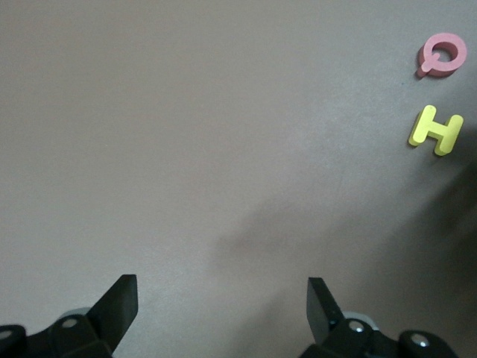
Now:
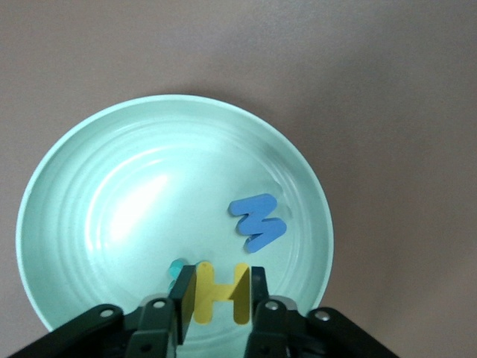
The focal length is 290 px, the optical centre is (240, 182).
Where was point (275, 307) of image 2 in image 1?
on the gripper
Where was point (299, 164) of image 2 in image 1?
out of view
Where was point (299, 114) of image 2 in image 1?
out of view
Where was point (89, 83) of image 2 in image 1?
out of view
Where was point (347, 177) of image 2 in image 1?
out of view
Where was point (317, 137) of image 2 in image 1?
out of view
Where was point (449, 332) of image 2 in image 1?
out of view
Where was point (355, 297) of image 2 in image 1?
out of view
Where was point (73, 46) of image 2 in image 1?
out of view
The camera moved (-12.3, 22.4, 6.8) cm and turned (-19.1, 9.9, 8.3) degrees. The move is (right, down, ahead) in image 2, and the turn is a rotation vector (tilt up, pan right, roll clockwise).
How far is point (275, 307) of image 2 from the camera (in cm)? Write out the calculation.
Same point in image 1: it moves with the camera, so can't triangulate
Depth by eye: about 11.6 cm
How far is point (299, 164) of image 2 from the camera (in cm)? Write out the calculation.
Same point in image 1: out of view, so can't triangulate
Depth by eye: about 18.0 cm
